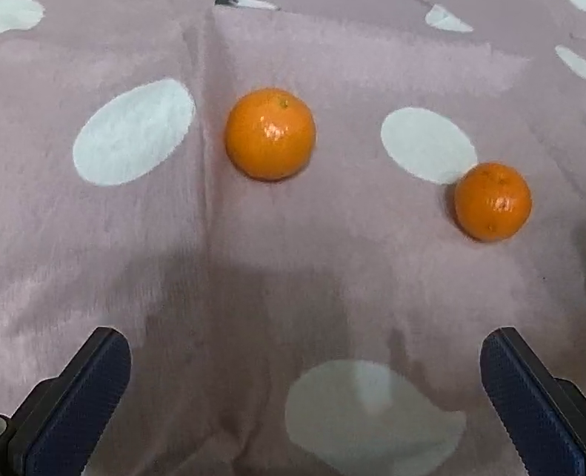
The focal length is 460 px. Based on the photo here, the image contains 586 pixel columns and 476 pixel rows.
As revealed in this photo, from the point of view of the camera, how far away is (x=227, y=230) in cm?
20.9

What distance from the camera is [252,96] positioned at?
0.217 metres

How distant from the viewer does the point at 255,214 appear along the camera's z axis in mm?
220

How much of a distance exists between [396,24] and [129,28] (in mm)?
233

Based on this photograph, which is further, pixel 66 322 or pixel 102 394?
pixel 66 322

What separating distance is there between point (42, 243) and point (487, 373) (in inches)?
6.96

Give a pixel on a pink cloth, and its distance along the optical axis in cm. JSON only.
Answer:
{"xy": [15, 216], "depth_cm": 18.4}

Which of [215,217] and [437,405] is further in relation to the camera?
[215,217]

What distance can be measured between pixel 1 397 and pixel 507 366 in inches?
6.57

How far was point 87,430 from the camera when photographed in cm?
8.5

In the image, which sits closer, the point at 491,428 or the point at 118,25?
the point at 491,428

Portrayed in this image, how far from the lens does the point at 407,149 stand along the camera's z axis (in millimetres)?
276

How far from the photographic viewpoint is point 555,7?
50.6 centimetres

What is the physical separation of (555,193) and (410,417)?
185 mm

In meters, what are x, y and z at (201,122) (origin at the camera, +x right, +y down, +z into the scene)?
(-0.043, -0.054, 0.207)

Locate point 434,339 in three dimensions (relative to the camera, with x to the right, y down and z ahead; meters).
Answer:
(0.064, 0.047, 0.197)

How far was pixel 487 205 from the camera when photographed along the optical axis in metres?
0.221

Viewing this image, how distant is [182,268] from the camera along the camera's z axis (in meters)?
0.161
